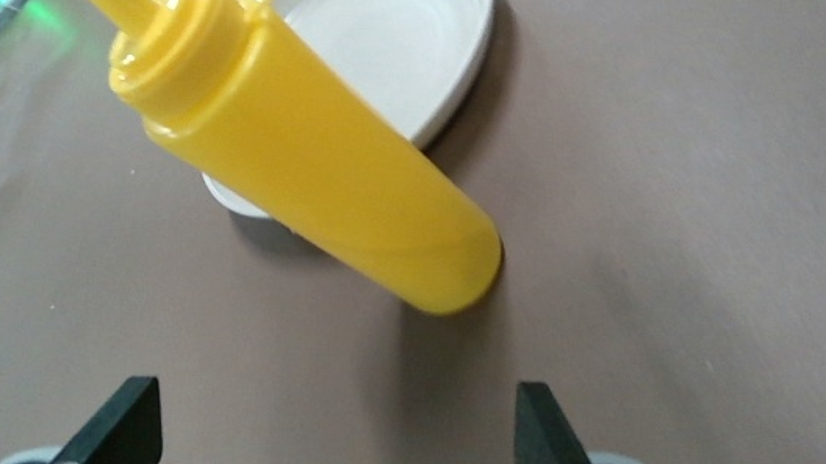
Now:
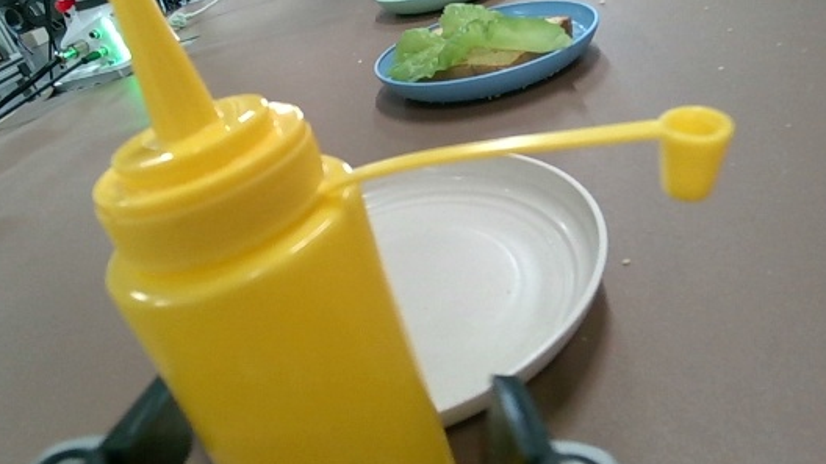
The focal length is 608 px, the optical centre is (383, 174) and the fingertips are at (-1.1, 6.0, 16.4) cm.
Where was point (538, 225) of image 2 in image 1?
out of view
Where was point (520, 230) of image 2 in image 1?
out of view
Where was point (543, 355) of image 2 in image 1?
[469, 67]
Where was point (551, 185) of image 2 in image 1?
out of view
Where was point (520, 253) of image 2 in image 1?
[432, 0]
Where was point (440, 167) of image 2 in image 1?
out of view
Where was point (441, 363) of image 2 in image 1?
[404, 107]
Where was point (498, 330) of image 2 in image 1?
[438, 66]
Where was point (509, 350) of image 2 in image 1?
[450, 77]
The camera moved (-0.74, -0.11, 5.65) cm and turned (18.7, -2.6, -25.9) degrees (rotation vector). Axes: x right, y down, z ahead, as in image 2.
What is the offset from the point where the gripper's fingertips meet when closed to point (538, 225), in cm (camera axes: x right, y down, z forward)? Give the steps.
Match in image 1: out of view, so can't triangulate
Estimated depth ≈ 29.3 cm
Right of the camera = (x - centre x) * depth / focal length = (538 - 383) * 29.3 / 608 = 7.5 cm
Down from the camera = (y - centre y) * depth / focal length = (225 - 174) * 29.3 / 608 = 2.5 cm
Offset = (right, down, depth) - fingertips = (7.5, 2.5, 29.3) - (-1.1, 6.0, 16.4) = (8.6, -3.5, 12.9) cm
Between the fingers? no
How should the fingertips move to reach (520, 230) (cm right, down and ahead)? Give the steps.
Match in image 1: out of view, so can't triangulate
Estimated depth ≈ 29.9 cm
Right of the camera = (x - centre x) * depth / focal length = (520 - 383) * 29.9 / 608 = 6.7 cm
Down from the camera = (y - centre y) * depth / focal length = (230 - 174) * 29.9 / 608 = 2.8 cm
Offset = (right, down, depth) - fingertips = (6.7, 2.8, 29.9) - (-1.1, 6.0, 16.4) = (7.8, -3.2, 13.5) cm
Between the fingers? no
